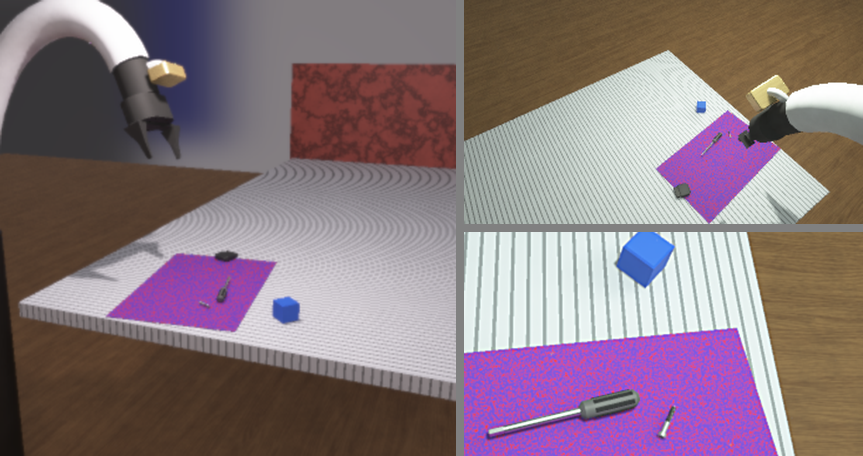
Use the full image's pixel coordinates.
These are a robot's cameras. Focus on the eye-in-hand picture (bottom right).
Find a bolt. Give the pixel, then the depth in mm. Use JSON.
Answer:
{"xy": [666, 423], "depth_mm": 373}

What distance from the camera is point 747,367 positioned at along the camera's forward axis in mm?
417

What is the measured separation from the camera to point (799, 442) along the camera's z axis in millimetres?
1190

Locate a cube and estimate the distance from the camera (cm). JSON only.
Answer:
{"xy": [645, 256], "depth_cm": 40.4}

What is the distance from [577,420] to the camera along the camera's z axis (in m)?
0.362

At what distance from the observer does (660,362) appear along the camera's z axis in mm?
399

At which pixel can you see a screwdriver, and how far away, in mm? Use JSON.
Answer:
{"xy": [584, 410], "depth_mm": 353}

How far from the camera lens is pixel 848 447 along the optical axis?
1217 millimetres
